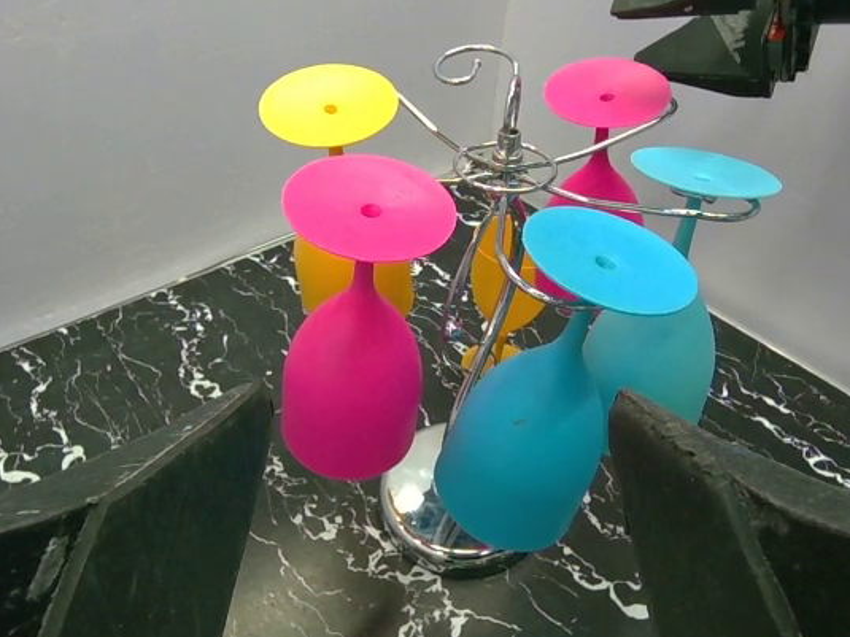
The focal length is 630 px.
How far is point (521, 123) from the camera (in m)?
0.962
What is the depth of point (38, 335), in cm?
66.0
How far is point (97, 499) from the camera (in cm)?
8.0
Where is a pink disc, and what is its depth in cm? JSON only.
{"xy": [366, 207], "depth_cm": 27.5}
